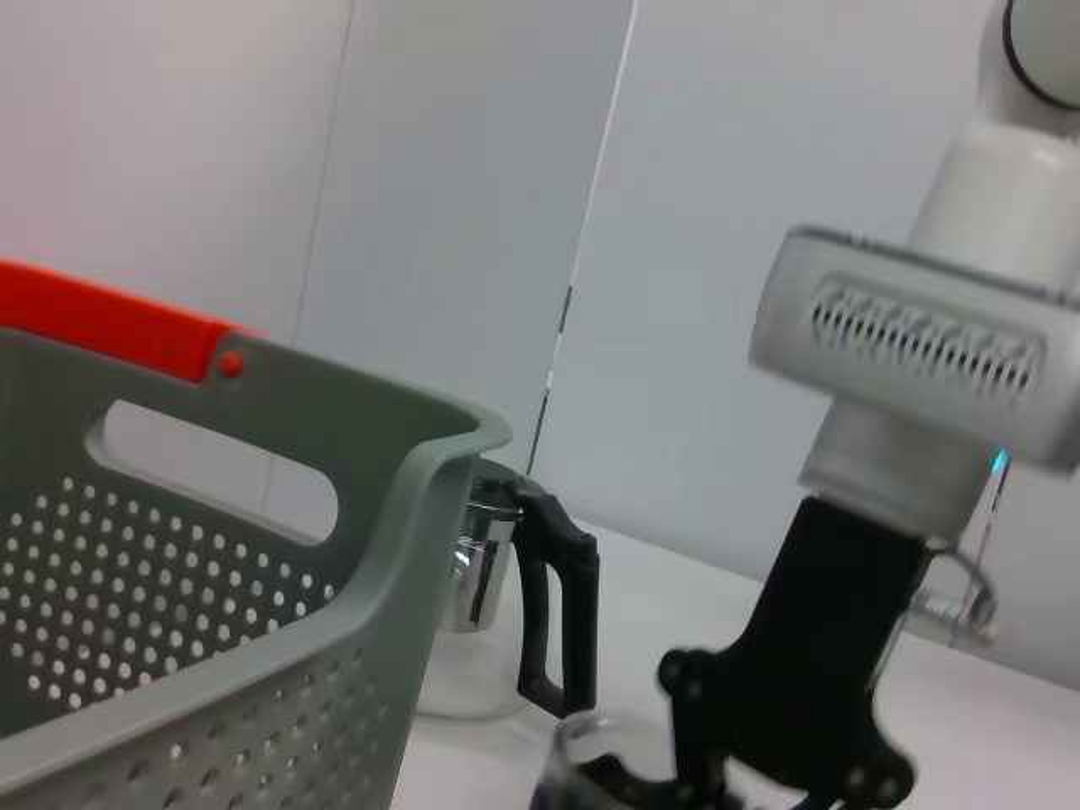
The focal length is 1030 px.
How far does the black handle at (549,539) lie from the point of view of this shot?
I'd estimate 20 inches.

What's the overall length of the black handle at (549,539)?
It's about 4 inches long.

